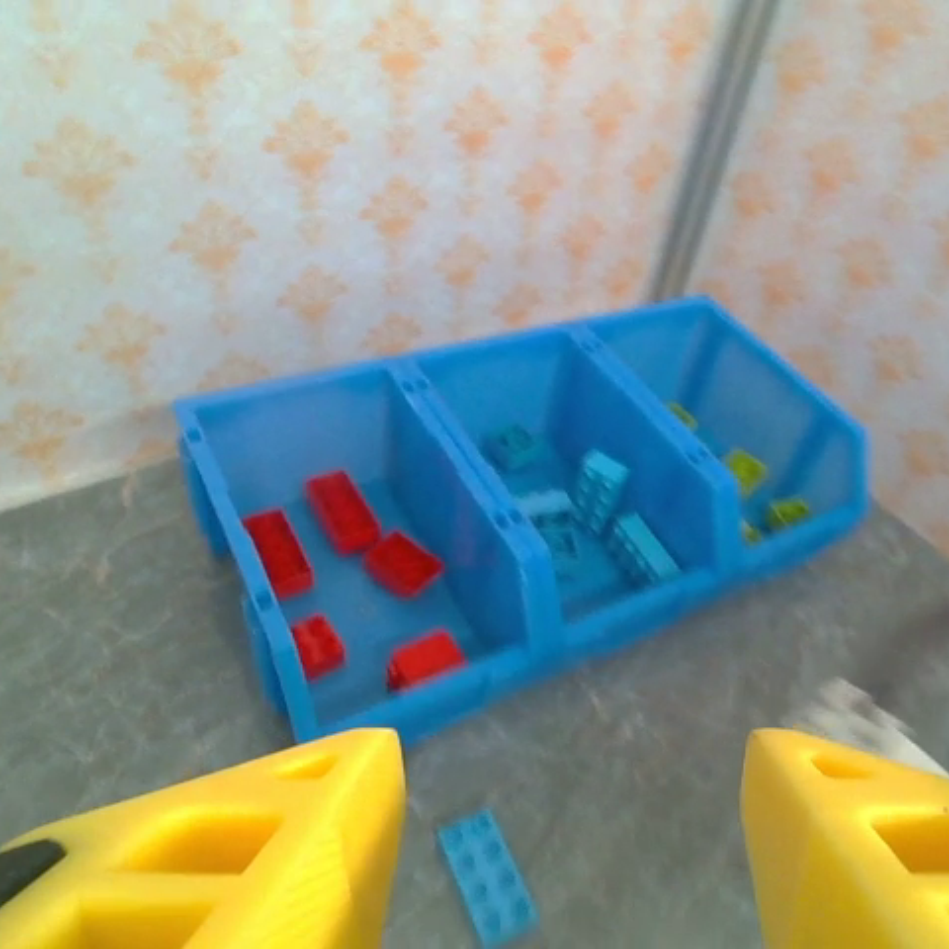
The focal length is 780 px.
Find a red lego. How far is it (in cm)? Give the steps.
Pixel: (428, 657)
Edge pixels: (388, 673), (455, 645)
Apparent span = sqrt((455 - 388)^2 + (673 - 645)^2) = 73 px
Actual span ≈ 4.4 cm
Depth = focal length * actual span / apparent span = 780 * 4.4 / 73 = 47.0 cm
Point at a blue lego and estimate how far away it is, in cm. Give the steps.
Pixel: (503, 914)
Edge pixels: (460, 891), (516, 866)
Apparent span = sqrt((516 - 460)^2 + (891 - 866)^2) = 61 px
Actual span ≈ 3.2 cm
Depth = focal length * actual span / apparent span = 780 * 3.2 / 61 = 40.9 cm
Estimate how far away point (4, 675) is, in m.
0.460
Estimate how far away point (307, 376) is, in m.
0.532
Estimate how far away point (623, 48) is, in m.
0.663
